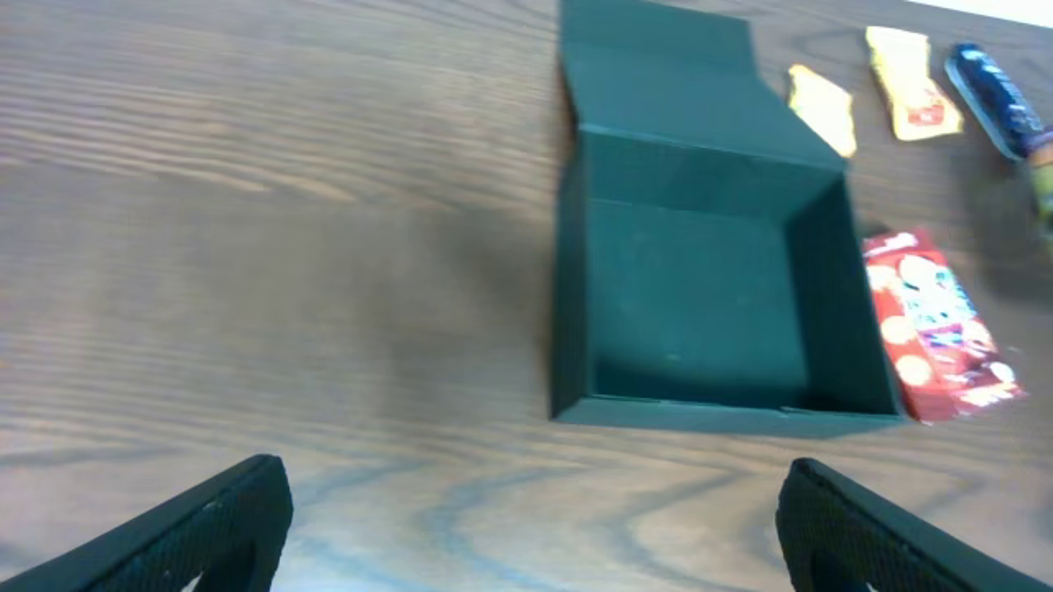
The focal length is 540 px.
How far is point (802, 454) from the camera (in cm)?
37.7
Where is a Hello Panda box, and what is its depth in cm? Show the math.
Pixel: (956, 377)
Endpoints: (904, 232), (970, 413)
Apparent size = √((970 − 904)² + (413 − 232)²) = 193 px
Actual size ≈ 14.0 cm
Depth = focal length × actual size ÷ apparent size = 540 × 14.0 ÷ 193 = 39.2 cm
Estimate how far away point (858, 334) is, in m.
0.354
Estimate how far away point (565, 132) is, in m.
0.449
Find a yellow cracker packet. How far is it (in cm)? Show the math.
Pixel: (820, 101)
Endpoints: (790, 75), (853, 131)
Apparent size = √((853 − 790)² + (131 − 75)²) = 84 px
Actual size ≈ 7.7 cm
Depth = focal length × actual size ÷ apparent size = 540 × 7.7 ÷ 84 = 49.5 cm
